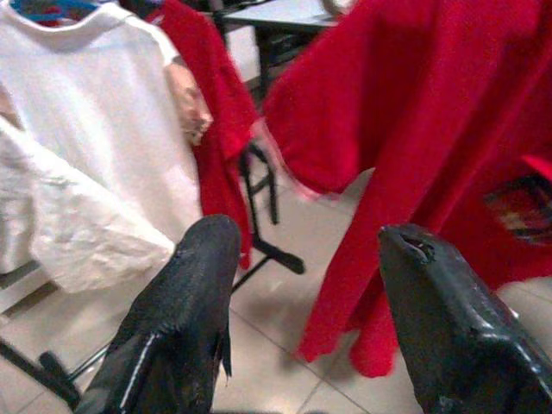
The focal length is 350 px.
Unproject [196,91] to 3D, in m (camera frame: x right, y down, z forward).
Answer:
(-0.144, -0.203, 0.601)

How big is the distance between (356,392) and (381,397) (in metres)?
0.060

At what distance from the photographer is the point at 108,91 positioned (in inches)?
23.69

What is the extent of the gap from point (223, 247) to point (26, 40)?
66.2 cm

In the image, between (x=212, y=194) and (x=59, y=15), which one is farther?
(x=212, y=194)

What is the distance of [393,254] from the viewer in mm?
86

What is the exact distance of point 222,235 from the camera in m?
0.086

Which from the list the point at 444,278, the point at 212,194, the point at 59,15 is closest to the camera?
the point at 444,278

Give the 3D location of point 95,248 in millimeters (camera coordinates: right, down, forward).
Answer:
(-316, 68, 597)

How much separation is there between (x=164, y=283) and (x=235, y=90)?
0.671 meters

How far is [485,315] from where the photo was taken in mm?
60

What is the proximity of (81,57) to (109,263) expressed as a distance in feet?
1.159

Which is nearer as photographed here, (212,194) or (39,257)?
(39,257)

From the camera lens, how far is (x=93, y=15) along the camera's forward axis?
511mm

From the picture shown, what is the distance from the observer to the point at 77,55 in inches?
22.03

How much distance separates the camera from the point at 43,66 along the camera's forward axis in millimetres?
571

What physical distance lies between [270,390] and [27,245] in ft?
2.118

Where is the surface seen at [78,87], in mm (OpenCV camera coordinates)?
(-344, -209, 594)

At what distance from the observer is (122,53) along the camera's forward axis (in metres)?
0.560

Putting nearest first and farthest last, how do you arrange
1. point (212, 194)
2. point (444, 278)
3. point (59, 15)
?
point (444, 278) < point (59, 15) < point (212, 194)

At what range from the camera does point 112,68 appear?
1.889 feet

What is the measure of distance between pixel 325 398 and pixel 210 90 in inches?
30.05
